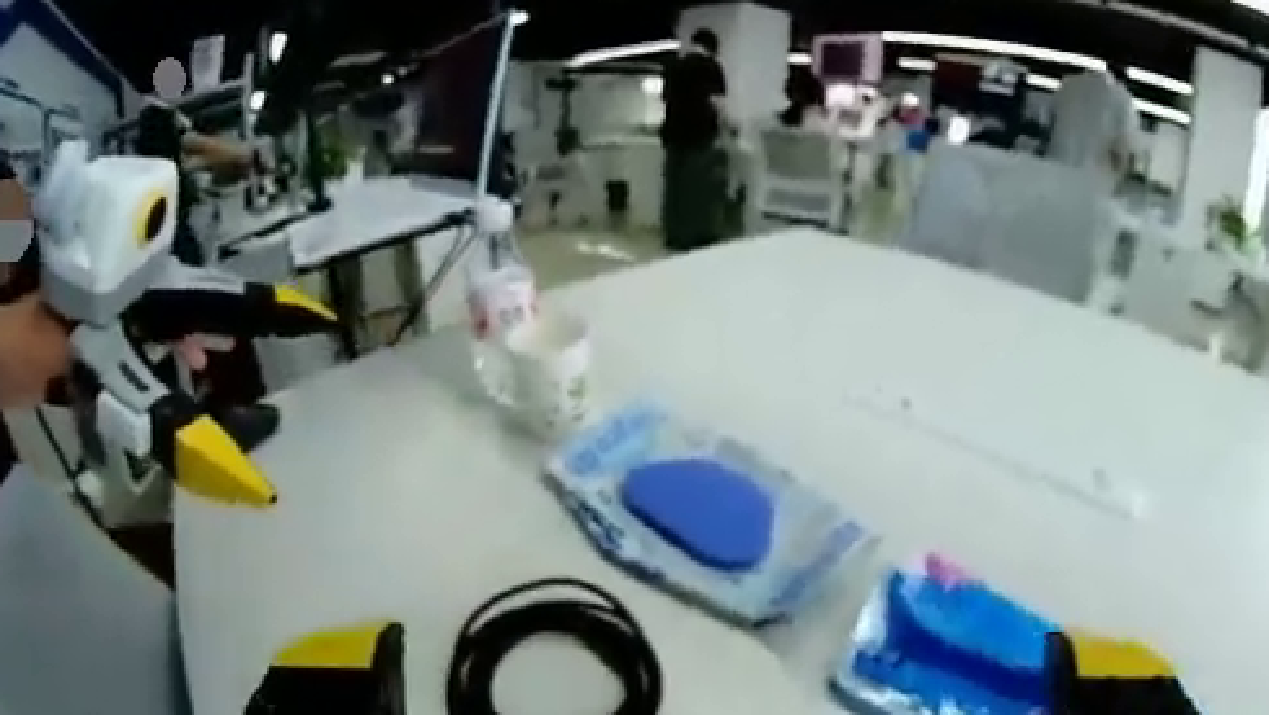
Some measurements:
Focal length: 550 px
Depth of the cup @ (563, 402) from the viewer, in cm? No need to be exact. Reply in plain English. The estimated depth of the cup @ (563, 402) from the camera is 41 centimeters.
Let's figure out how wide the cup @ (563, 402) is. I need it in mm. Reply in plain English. The real-world width of the cup @ (563, 402) is close to 60 millimeters.
